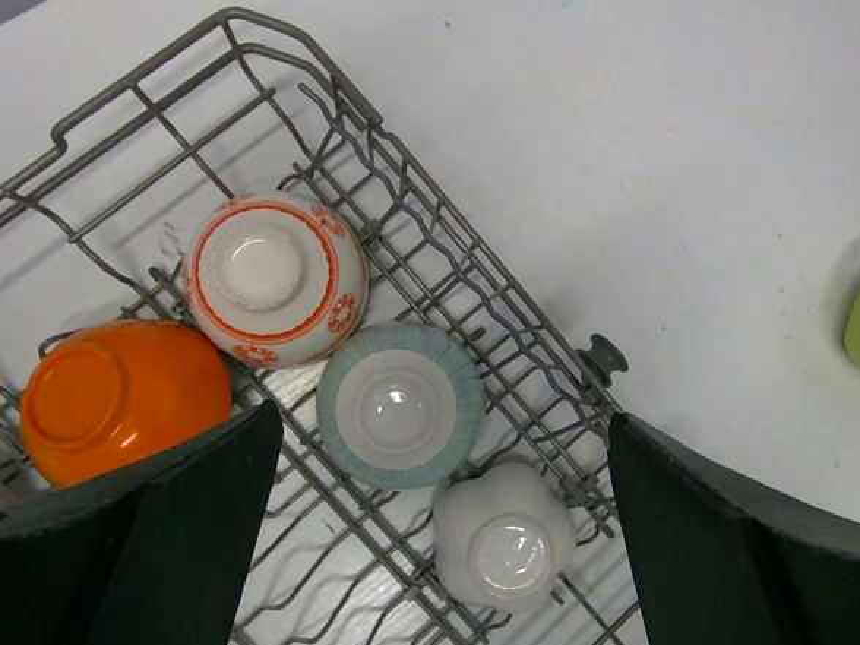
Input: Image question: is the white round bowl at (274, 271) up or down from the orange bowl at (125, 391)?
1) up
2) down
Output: 1
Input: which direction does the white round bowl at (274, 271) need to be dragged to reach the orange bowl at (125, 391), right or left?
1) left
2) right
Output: 1
